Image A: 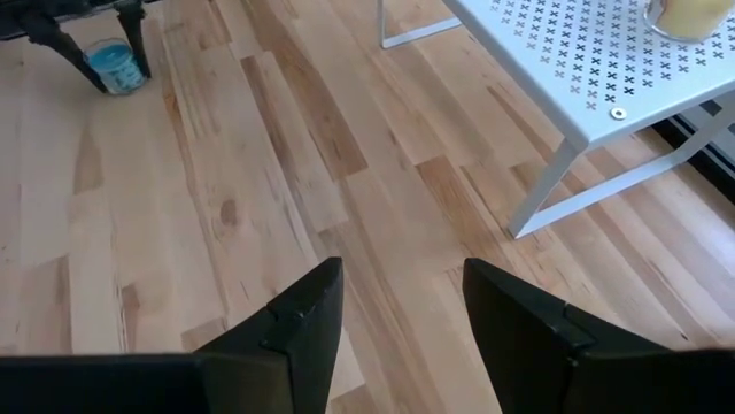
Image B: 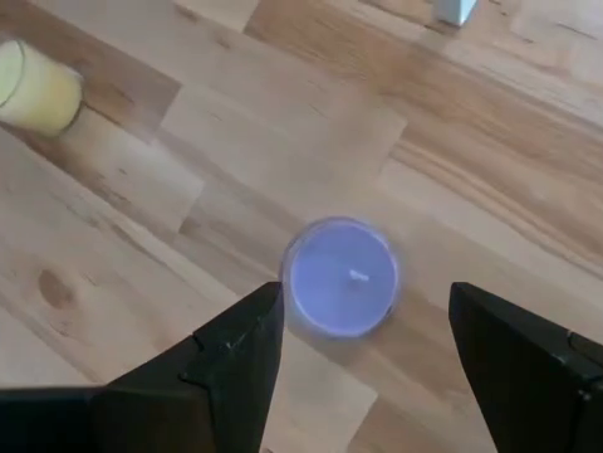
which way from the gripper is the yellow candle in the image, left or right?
left

